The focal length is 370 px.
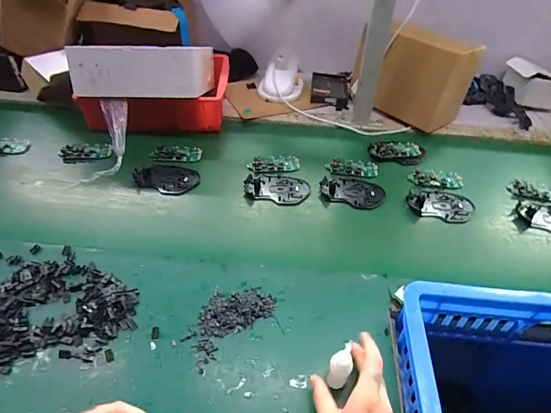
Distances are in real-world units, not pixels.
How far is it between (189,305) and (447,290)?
32.8cm

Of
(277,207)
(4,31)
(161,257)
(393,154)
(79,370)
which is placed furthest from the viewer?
(4,31)

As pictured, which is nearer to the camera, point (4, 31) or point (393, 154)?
point (393, 154)

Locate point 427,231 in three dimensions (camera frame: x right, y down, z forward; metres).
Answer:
(0.253, 0.042, 0.619)

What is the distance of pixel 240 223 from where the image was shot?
2.041ft

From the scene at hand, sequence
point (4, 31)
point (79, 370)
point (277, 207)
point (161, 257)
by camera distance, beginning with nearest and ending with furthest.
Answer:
1. point (79, 370)
2. point (161, 257)
3. point (277, 207)
4. point (4, 31)

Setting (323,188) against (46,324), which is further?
(323,188)

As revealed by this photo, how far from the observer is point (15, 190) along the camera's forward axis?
2.151ft

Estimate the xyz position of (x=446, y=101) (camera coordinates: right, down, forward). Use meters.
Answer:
(0.365, -0.224, 0.795)

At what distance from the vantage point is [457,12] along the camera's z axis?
99.0cm

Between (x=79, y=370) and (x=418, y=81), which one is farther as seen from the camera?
(x=418, y=81)

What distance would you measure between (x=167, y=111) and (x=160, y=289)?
0.390 m

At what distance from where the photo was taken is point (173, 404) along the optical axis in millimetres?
418

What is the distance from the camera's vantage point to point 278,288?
1.735 feet

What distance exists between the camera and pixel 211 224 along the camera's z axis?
61.7cm

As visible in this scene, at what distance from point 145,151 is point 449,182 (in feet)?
1.924

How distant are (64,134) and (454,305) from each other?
0.786 m

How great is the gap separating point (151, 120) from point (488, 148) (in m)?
0.719

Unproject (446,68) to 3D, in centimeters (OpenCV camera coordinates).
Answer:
(34.1, -27.4, 74.1)

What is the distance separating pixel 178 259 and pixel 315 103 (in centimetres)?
55.3

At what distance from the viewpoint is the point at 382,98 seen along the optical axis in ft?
2.682

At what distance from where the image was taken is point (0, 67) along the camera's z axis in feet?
2.826

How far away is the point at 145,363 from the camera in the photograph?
44.4 centimetres
